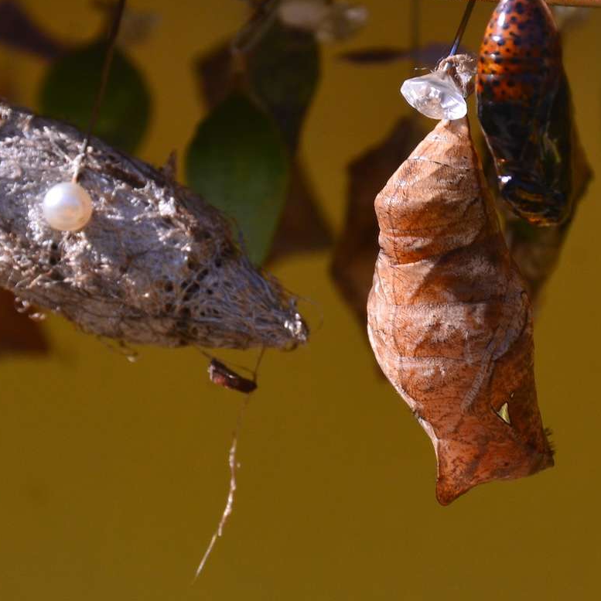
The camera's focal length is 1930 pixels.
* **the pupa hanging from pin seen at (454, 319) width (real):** 1.8 cm
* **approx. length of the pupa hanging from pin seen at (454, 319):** 4.0 cm
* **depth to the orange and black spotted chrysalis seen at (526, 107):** 21.1 cm
